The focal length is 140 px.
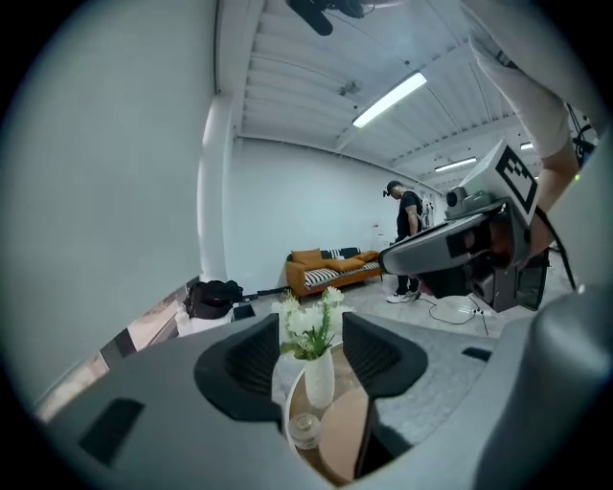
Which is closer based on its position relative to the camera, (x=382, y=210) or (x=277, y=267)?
(x=277, y=267)

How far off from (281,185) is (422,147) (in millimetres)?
3478

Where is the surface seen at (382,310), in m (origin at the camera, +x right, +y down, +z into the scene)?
(1.046, 0.954, 1.789)

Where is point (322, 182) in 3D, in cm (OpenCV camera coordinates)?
(28.3, -122.4, 276.2)

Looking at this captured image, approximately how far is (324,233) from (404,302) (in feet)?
6.120

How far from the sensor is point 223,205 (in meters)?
1.239

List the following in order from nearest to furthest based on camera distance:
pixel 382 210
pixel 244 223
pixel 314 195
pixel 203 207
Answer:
pixel 203 207, pixel 244 223, pixel 314 195, pixel 382 210

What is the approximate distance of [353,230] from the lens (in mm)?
3057

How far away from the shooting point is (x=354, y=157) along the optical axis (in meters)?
2.919

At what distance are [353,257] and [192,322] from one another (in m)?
2.377

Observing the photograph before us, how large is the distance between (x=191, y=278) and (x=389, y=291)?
277.9 cm

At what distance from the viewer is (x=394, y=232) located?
3.567m

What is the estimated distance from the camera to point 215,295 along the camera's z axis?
32.36 inches

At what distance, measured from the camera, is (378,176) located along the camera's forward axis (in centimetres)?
337.2

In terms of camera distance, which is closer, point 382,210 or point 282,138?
point 282,138

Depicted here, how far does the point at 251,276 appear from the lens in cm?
231.3

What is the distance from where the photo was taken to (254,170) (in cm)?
228.8
